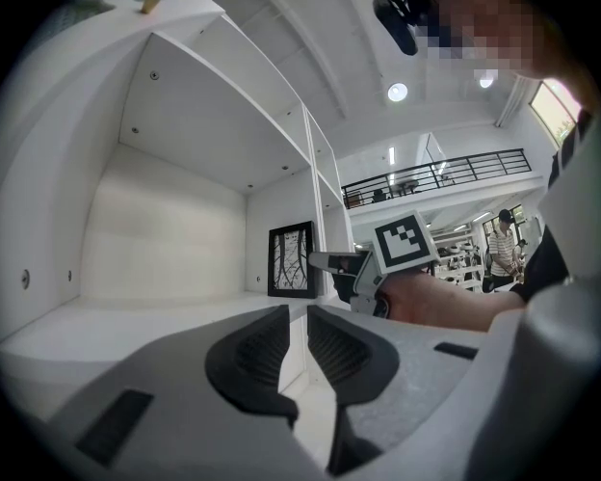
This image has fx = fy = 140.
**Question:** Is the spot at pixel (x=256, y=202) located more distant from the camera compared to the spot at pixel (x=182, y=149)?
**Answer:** Yes.

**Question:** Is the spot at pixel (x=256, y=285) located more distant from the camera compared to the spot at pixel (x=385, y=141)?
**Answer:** No.

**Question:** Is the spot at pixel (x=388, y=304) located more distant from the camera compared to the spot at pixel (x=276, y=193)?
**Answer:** No.

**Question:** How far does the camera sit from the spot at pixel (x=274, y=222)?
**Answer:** 0.381 m.

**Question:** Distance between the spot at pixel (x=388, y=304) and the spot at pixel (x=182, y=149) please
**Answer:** roughly 0.460 m

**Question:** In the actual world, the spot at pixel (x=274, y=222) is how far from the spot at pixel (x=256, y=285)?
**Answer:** approx 0.183 m

